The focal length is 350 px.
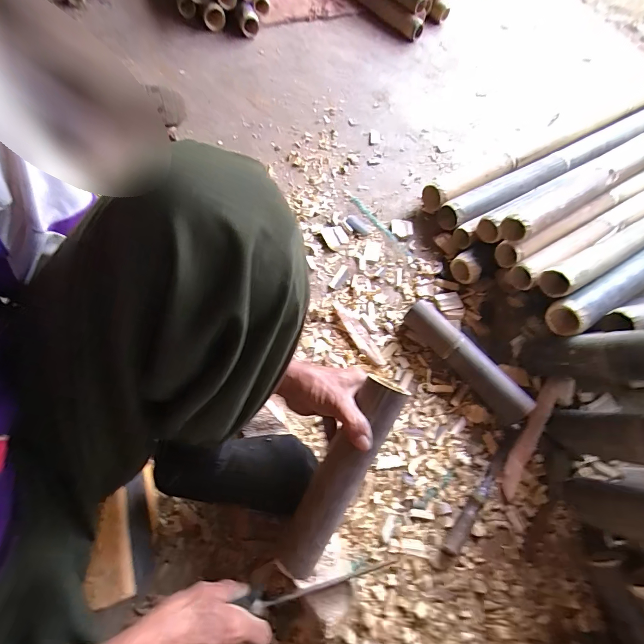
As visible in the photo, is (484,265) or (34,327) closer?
(34,327)

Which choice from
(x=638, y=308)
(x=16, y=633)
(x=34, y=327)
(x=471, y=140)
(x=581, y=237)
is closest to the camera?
(x=34, y=327)

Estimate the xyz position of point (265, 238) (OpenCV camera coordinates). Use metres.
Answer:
(-0.028, -0.042, 0.172)

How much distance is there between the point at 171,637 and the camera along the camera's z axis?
0.338 meters

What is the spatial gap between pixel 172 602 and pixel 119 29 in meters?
1.422

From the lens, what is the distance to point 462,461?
585 millimetres

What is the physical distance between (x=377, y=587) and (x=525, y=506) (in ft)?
0.884

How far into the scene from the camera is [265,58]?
1.057 metres

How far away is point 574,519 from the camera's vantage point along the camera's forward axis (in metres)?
0.559

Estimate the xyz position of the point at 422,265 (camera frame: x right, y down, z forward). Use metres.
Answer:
(0.220, -0.123, 0.758)

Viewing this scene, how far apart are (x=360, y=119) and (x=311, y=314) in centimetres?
64.4

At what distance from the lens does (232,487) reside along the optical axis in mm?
455

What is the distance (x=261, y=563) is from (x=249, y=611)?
0.330 ft

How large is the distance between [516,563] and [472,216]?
0.647 m

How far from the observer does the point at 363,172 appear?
892 mm

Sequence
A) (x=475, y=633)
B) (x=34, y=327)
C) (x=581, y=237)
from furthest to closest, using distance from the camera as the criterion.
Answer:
1. (x=581, y=237)
2. (x=475, y=633)
3. (x=34, y=327)

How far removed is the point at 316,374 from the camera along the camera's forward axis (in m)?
0.421

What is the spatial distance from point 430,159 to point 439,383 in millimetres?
633

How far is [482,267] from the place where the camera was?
0.738 m

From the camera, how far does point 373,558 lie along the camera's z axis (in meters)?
0.515

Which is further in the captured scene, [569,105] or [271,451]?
[569,105]

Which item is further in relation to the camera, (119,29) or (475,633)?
(119,29)

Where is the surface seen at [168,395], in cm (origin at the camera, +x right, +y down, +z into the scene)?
(-9.5, 4.5, 21.4)
